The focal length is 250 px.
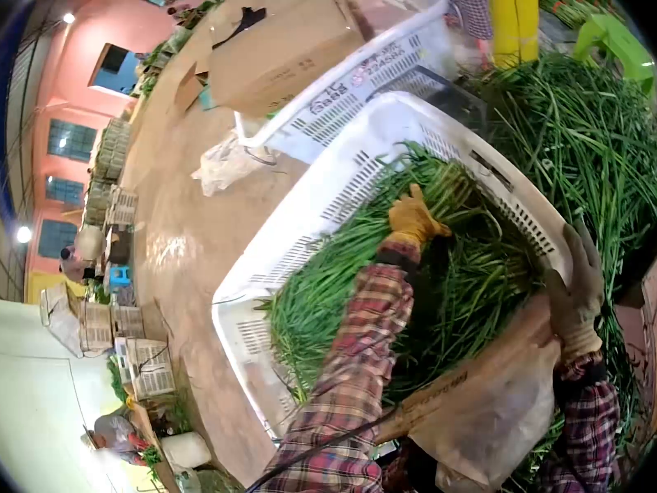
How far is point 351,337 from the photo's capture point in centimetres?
27.1

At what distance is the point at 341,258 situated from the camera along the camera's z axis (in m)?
0.533

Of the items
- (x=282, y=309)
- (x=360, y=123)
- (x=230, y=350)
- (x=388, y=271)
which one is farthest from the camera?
(x=282, y=309)

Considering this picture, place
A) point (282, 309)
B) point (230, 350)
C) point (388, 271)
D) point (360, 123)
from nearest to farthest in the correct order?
point (388, 271)
point (360, 123)
point (230, 350)
point (282, 309)

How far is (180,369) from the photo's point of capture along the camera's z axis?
4.279 ft

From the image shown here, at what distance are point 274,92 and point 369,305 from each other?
1.745 ft

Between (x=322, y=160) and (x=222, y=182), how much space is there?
0.837m

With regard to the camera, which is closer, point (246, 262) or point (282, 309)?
point (246, 262)

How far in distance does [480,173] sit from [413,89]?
393 mm

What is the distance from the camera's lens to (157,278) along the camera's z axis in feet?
5.236

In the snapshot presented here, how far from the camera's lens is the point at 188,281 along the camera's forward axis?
132.3cm

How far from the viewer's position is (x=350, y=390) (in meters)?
0.221

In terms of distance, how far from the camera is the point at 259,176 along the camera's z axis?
1.044 meters

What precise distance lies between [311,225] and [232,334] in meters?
0.335

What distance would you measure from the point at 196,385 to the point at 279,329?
108.0cm

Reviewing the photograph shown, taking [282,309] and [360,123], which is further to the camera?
[282,309]

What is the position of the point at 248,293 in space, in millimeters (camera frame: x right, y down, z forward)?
(-196, 115, 596)

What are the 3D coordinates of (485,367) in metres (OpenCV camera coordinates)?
(0.211, 0.160, 0.262)

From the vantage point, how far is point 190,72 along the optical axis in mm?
1690

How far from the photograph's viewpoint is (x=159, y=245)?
5.297 ft

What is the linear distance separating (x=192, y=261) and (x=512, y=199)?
146.5 centimetres

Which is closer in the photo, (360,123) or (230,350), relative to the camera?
(360,123)

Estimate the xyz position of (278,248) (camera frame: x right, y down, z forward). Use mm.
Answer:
(-116, 5, 575)
